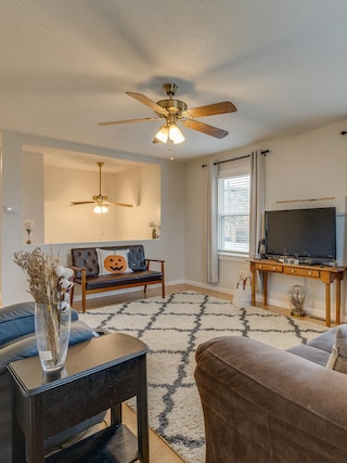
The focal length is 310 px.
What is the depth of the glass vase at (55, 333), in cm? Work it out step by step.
Edge pixels: (53, 303), (51, 372)
Real size ≈ 27.4 cm
Size in the image = √((53 - 51)² + (372 - 303)²) = 69 px
Distance = focal length × real size / size in the image = 310 × 27.4 / 69 = 123.1 cm
